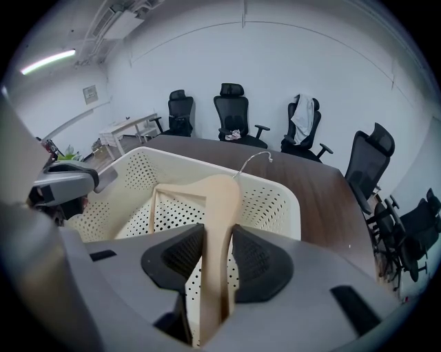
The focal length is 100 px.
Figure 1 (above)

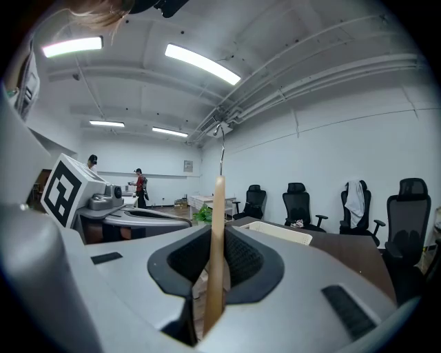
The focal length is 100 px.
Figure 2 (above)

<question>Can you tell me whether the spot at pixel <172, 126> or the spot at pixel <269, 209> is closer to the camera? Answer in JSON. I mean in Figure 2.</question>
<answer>{"value": "spot at pixel <269, 209>"}</answer>
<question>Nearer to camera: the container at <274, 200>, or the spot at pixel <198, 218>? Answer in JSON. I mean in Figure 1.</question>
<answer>{"value": "container at <274, 200>"}</answer>
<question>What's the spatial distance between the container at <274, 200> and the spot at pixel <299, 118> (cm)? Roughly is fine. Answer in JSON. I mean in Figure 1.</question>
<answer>{"value_cm": 148}</answer>
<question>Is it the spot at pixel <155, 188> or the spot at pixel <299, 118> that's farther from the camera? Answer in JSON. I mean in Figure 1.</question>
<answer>{"value": "spot at pixel <299, 118>"}</answer>
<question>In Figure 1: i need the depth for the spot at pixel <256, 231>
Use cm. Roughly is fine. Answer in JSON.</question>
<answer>{"value_cm": 9}</answer>
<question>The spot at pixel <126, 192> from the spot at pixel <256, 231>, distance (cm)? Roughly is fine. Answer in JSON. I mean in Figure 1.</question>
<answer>{"value_cm": 31}</answer>
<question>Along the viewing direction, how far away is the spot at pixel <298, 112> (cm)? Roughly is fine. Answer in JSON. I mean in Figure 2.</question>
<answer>{"value_cm": 171}</answer>
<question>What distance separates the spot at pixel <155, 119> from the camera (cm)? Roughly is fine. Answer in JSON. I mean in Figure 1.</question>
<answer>{"value_cm": 143}</answer>
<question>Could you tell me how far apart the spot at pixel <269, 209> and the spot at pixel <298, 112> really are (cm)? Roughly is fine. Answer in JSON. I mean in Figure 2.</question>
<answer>{"value_cm": 223}</answer>
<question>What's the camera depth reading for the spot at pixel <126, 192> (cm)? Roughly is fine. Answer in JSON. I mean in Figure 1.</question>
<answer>{"value_cm": 22}</answer>
